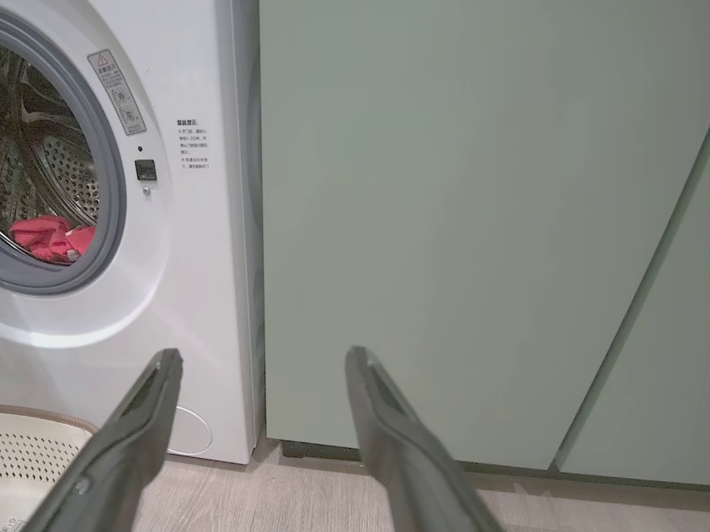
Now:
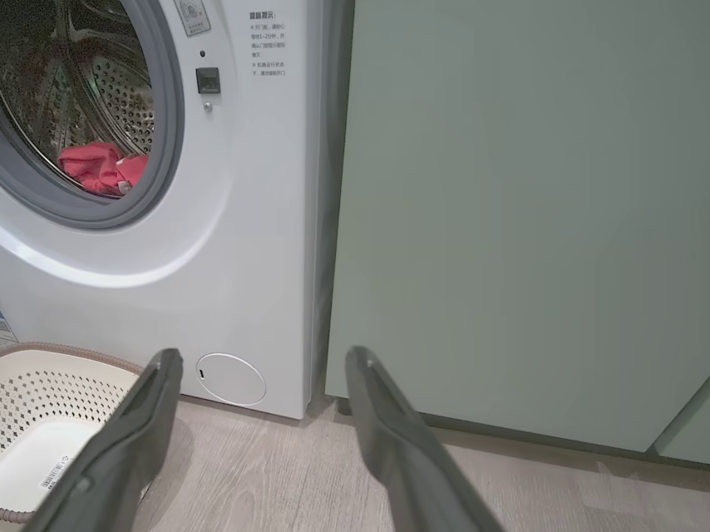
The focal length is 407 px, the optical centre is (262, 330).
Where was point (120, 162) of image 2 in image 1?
[69, 233]
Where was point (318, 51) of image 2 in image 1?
[235, 149]
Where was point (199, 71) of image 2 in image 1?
[138, 162]
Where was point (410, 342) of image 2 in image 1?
[336, 385]
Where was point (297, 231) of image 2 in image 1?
[228, 292]
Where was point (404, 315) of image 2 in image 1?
[328, 360]
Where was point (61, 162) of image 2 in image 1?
[13, 233]
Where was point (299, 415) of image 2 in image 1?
[245, 460]
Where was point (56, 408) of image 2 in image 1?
[3, 470]
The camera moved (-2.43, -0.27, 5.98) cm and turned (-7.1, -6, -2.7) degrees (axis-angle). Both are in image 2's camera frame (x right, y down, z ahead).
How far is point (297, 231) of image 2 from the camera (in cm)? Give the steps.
In image 1: (228, 292)
Lens distortion: small
Without the rotation = (228, 292) rotated by (7.1, 6, 2.7) degrees = (274, 240)
Disparity in x = 274 − 297 = -23 px
Pixels from centre = 274 − 262 = 12 px
Depth = (focal length × move right − pixels from centre × move ahead) ÷ disparity = (407 × (-2.43) − 12 × 5.98) ÷ (-23) = (-989.01 − 71.76) ÷ (-23) = -1060.77 ÷ (-23) = 46.1 cm
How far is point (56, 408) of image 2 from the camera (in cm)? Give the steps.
In image 1: (3, 470)
Lens distortion: small
Without the rotation = (3, 470) rotated by (7.1, 6, 2.7) degrees = (62, 399)
Disparity in y = 399 − 408 = -9 px, too small to triangulate
Depth by eye ≈ 70.9 cm
